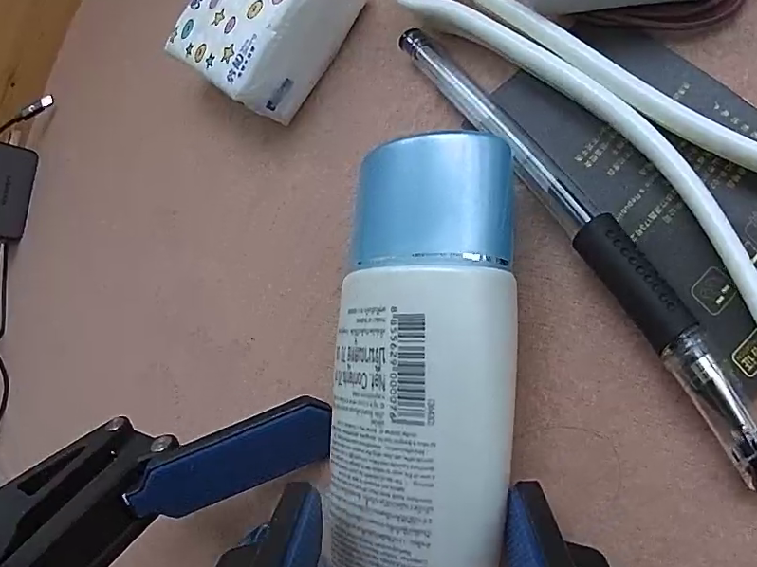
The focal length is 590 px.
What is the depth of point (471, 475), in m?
0.113
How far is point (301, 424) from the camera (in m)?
0.151
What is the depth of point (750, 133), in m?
0.105
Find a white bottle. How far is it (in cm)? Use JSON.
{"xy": [422, 411], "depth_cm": 11.5}
